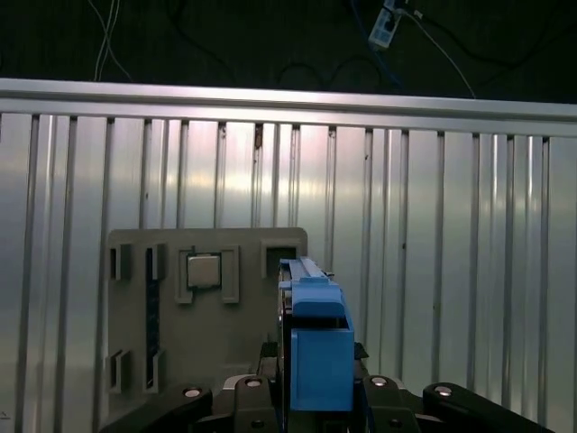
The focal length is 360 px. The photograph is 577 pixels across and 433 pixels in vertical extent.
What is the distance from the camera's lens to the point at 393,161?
0.391m

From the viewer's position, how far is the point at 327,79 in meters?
1.234

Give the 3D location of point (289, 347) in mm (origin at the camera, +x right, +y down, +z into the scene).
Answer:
(1, 42, 117)

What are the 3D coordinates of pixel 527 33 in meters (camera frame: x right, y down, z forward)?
(0.866, -0.670, 1.269)

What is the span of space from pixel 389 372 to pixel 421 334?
0.174ft

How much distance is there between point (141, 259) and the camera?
37.0 cm

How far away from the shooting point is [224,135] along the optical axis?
0.391 m

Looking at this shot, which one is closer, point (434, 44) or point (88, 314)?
point (88, 314)

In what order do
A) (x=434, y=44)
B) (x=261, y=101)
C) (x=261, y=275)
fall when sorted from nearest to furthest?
(x=261, y=275) < (x=261, y=101) < (x=434, y=44)

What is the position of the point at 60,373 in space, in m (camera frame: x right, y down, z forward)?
(-0.239, 0.161, 0.375)

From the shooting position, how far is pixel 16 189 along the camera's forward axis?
1.241 ft

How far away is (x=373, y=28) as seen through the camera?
1237 millimetres

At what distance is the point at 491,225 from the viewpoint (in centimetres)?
39.2

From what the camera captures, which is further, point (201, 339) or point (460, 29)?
point (460, 29)

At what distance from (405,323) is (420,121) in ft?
0.723

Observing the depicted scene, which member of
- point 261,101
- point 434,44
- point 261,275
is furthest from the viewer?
point 434,44

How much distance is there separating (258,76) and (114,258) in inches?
40.49

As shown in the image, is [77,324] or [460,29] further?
[460,29]

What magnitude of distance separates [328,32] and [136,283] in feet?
3.826

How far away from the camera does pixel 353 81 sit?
1.237 meters

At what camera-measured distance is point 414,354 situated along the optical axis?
0.383 metres

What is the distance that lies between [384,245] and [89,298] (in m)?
0.320

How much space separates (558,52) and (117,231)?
1.585 metres
